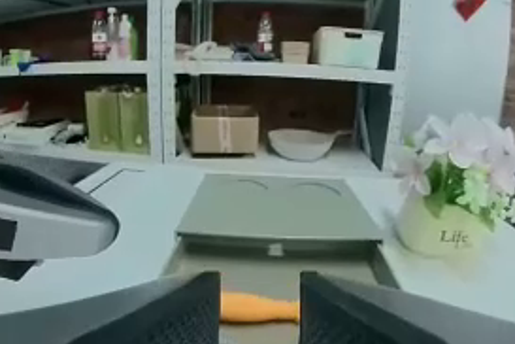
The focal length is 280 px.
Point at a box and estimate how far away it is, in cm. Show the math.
Pixel: (229, 131)
Edge pixels: (191, 129), (259, 129)
Size in the image = 259 - 191 = 68 px
Actual size: about 28.0 cm
Depth = focal length * actual size / size in the image = 280 * 28.0 / 68 = 115.3 cm
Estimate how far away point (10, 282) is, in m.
0.239
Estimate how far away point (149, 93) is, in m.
1.156
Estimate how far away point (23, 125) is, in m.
1.326
